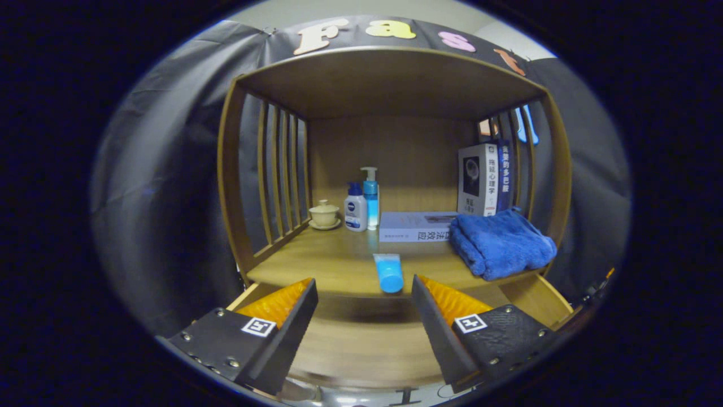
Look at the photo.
1. What distance is the pulled-out drawer seen at (361, 345) from the camera at (inches)? Tell me briefly.
Looks like 8.8 inches.
2. The tabletop seen at (333, 260) or the spot at (290, 134): which one is farther away from the camera? Tell me briefly.
Farther: the spot at (290, 134)
3. From the camera's point of view, is the blue tube seen at (388, 272) more than 6 inches away? Return a boolean.
true
